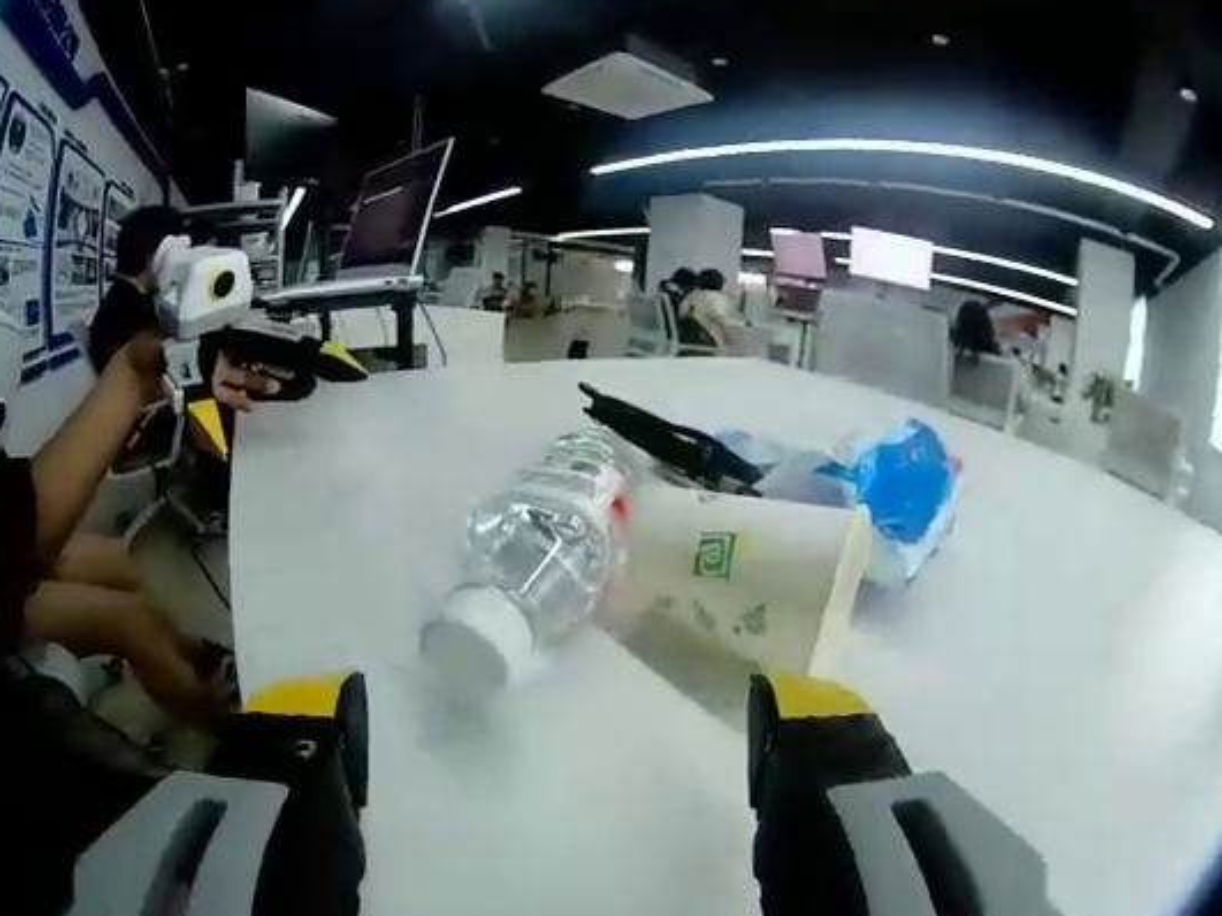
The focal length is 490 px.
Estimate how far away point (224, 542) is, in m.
1.523
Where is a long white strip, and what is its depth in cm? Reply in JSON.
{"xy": [608, 166], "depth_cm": 444.8}
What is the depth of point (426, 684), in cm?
16.2
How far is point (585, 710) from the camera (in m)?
0.155
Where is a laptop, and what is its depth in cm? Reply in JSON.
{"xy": [390, 217], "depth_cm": 75.4}
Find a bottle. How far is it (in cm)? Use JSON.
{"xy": [541, 558], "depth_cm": 17.6}
